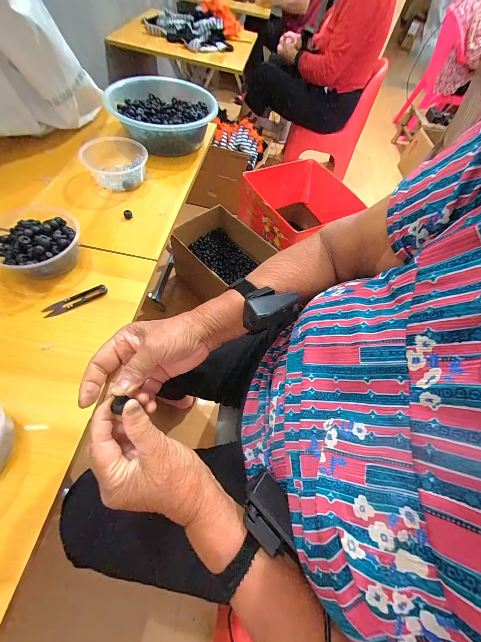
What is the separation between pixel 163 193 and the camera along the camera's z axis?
0.785 metres

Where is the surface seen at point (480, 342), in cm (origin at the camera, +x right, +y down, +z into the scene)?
(12.9, 1.2, 13.1)

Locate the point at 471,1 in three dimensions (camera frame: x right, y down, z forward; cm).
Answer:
(131.1, -180.7, 138.2)

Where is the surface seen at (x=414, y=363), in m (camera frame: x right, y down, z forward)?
(0.113, 0.028, 0.158)

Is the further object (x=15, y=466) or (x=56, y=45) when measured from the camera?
(x=56, y=45)

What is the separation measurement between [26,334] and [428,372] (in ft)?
1.676

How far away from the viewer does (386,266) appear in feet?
0.772

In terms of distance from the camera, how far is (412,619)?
0.124 metres

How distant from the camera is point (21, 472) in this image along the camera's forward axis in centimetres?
30.2

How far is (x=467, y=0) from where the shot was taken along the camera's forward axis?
1.400m

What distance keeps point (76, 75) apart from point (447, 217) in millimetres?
831

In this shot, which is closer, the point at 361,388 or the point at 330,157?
the point at 361,388

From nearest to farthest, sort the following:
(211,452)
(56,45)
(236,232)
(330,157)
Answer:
(211,452), (56,45), (236,232), (330,157)

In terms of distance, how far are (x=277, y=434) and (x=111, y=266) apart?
1.352ft

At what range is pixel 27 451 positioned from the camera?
313mm

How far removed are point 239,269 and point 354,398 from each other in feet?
2.843

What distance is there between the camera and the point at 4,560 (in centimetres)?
26.5

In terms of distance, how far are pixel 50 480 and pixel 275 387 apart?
302 millimetres

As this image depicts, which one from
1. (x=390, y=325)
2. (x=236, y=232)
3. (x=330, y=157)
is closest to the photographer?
(x=390, y=325)

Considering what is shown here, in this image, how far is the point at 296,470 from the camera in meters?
0.217

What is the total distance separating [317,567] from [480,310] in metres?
0.199

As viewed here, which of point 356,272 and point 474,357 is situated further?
point 356,272

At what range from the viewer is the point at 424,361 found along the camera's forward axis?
154 millimetres
